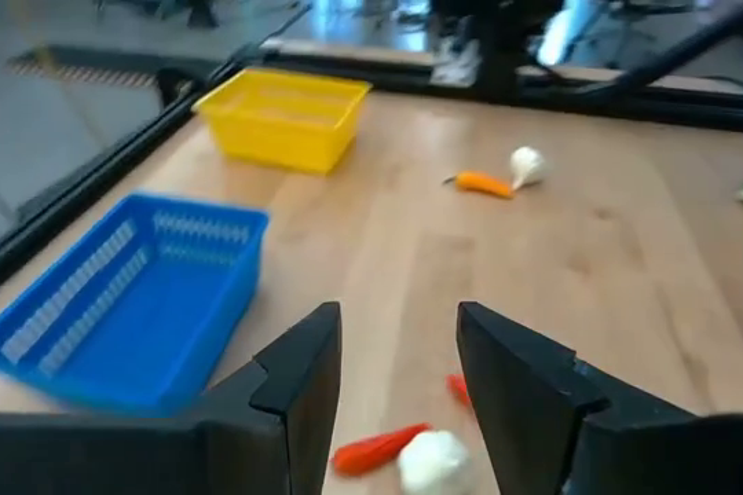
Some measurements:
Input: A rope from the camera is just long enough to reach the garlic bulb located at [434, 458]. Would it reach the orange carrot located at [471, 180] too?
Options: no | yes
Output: no
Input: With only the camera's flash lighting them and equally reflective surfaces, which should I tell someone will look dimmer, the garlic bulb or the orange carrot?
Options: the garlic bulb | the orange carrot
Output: the orange carrot
